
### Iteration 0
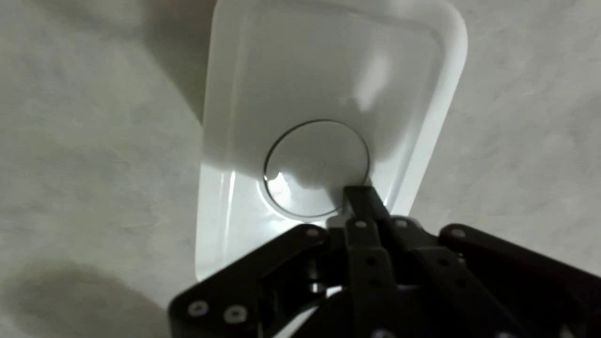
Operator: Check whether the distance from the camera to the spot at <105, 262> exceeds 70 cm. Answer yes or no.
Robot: no
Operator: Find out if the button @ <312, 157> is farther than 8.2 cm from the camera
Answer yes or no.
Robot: yes
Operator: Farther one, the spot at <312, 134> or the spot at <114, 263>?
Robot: the spot at <114, 263>

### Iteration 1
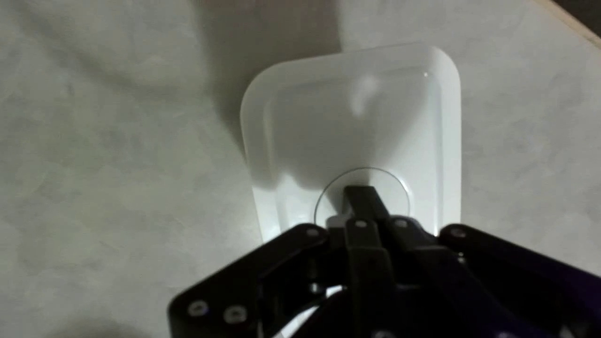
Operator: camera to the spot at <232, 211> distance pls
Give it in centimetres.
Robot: approximately 33.7 cm
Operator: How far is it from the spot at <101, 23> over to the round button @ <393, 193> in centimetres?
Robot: approximately 26.0 cm

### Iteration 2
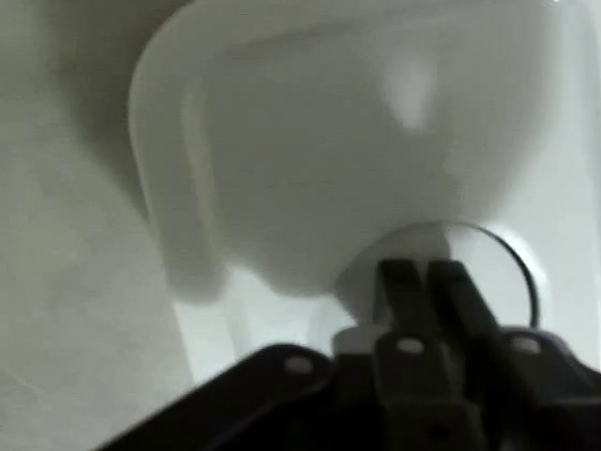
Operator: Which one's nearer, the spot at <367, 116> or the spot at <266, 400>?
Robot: the spot at <266, 400>
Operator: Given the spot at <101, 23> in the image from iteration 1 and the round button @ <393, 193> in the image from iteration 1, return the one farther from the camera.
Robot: the spot at <101, 23> in the image from iteration 1
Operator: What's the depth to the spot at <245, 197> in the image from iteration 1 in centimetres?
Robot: approximately 33.5 cm

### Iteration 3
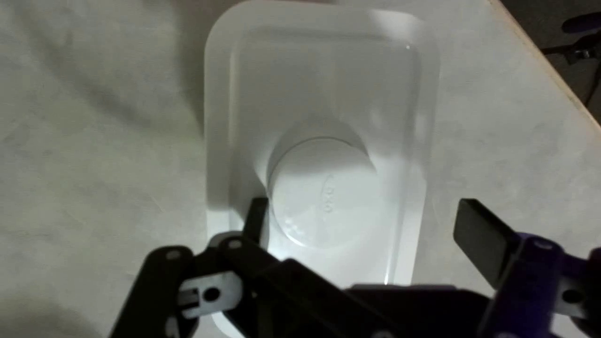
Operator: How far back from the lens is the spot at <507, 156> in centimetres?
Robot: approximately 38.0 cm
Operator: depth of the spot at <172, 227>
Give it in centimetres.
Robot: approximately 31.5 cm
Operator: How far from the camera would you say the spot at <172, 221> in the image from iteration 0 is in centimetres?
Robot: approximately 34.3 cm
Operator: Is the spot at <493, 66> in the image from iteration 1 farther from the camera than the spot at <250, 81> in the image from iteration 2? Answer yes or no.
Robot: yes

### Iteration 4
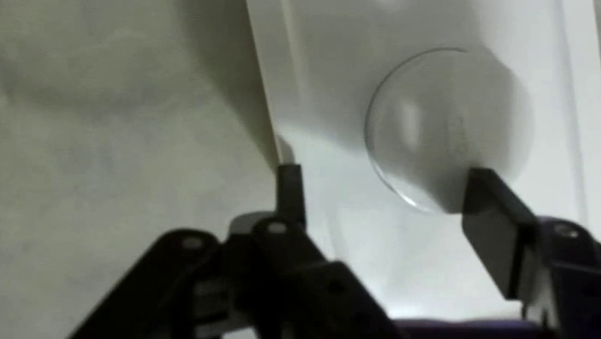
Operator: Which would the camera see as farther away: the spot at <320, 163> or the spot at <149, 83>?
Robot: the spot at <149, 83>
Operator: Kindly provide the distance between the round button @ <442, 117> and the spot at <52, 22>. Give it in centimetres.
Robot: approximately 23.7 cm
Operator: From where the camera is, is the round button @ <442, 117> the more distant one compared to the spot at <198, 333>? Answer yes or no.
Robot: yes

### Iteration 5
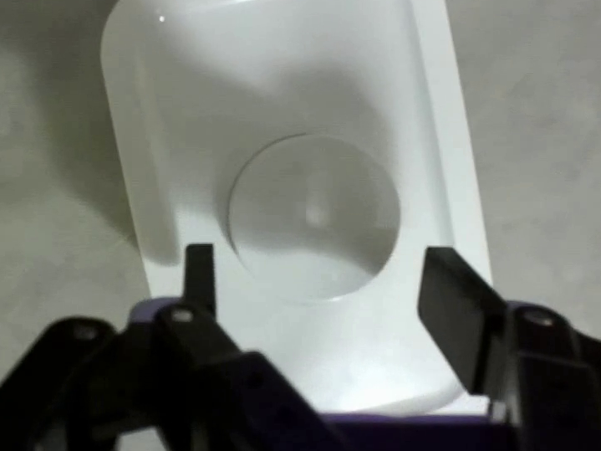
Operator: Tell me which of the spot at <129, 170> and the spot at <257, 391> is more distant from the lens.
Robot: the spot at <129, 170>
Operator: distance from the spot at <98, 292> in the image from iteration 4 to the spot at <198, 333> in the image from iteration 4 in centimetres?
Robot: approximately 25.2 cm
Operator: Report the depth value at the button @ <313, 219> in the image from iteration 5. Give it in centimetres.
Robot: approximately 18.8 cm
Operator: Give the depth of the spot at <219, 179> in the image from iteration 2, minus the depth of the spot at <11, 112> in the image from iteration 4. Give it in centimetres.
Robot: -15.0 cm
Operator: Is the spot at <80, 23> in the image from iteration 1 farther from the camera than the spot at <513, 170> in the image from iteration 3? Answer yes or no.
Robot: no
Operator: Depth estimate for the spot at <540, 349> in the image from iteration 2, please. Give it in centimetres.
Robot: approximately 12.7 cm
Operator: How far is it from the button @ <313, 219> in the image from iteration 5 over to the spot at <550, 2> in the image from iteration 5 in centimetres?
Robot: approximately 26.3 cm
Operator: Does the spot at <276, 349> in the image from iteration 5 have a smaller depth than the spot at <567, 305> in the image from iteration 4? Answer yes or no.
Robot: no
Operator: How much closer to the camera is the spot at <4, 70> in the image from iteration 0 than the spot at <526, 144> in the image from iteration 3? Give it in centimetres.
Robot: 12.2 cm
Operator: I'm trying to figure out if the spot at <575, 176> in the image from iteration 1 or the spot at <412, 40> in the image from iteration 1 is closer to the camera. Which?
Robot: the spot at <412, 40> in the image from iteration 1
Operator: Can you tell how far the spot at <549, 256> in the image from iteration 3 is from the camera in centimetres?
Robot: approximately 10.9 cm
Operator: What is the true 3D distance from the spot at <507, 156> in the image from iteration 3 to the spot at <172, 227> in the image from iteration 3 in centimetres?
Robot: approximately 35.7 cm
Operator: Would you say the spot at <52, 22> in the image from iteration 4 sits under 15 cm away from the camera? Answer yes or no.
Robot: no
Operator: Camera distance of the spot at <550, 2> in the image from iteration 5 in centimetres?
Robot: approximately 37.2 cm
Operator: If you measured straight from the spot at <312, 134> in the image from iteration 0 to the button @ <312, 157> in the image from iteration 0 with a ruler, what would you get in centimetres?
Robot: approximately 1.1 cm
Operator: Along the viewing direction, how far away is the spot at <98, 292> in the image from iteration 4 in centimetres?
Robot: approximately 34.2 cm
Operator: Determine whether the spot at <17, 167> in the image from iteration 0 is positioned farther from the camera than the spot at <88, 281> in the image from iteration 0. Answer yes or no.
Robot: no
